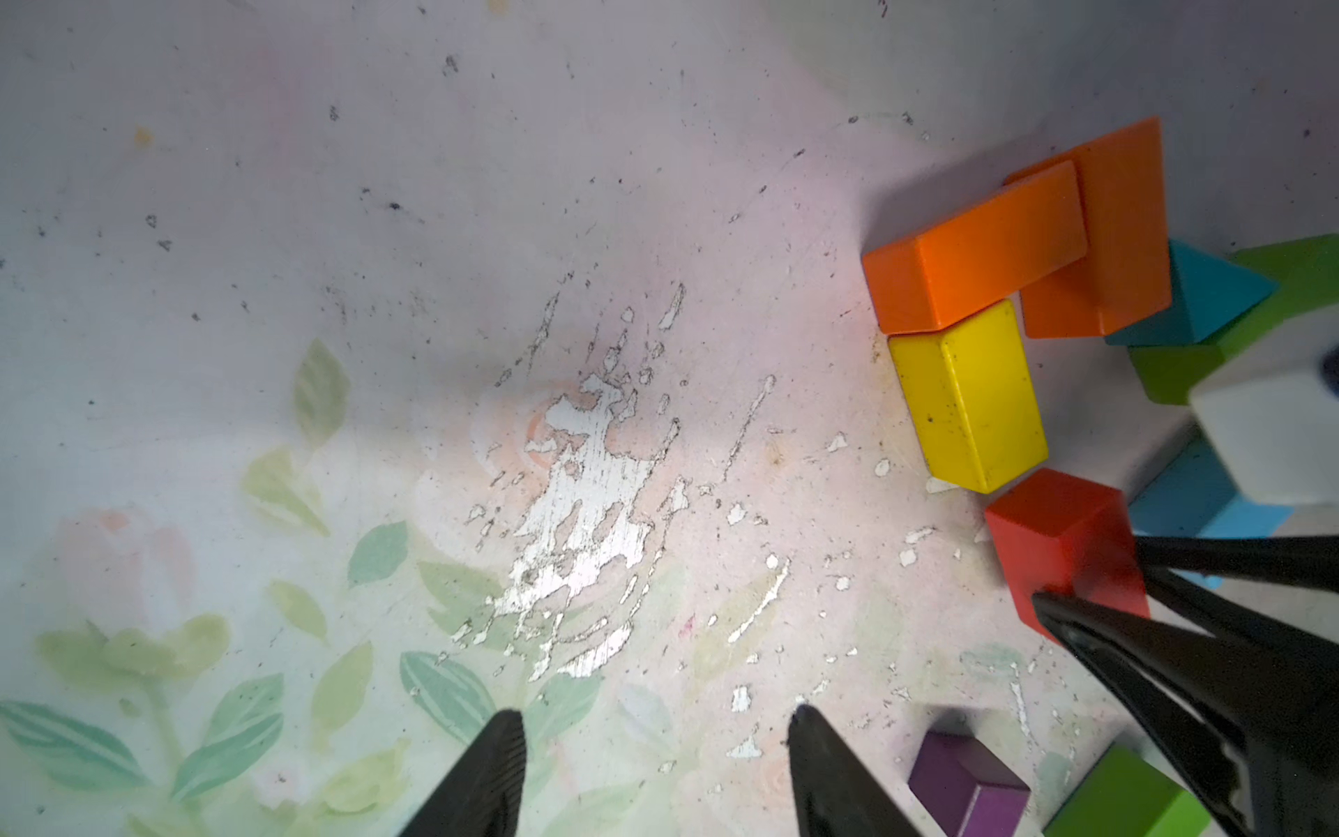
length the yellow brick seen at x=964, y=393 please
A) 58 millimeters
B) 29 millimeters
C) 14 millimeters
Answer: A)
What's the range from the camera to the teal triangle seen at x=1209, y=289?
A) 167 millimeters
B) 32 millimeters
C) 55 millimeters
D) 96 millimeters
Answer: A)
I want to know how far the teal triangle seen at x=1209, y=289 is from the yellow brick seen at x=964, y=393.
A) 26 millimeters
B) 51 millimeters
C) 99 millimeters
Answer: C)
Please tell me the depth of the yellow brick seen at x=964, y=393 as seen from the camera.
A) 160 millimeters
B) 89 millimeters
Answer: A)
